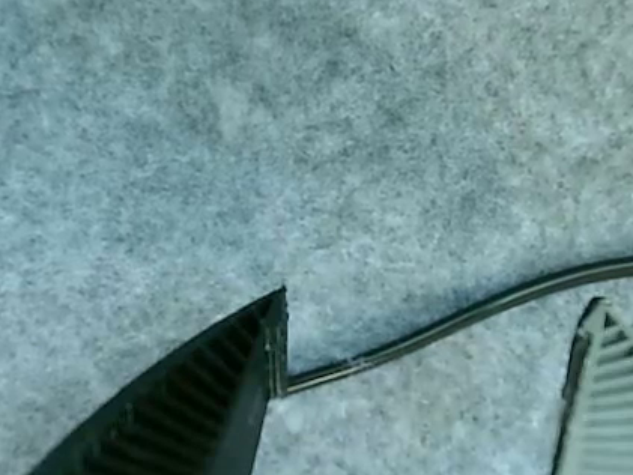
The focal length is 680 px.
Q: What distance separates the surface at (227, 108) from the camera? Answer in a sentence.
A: The camera sees the surface at (227, 108) at a depth of 0.131 m.
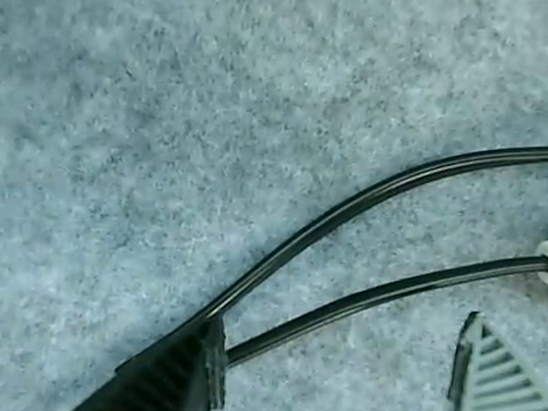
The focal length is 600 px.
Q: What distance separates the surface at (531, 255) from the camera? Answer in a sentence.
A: The camera sees the surface at (531, 255) at a depth of 0.146 m.
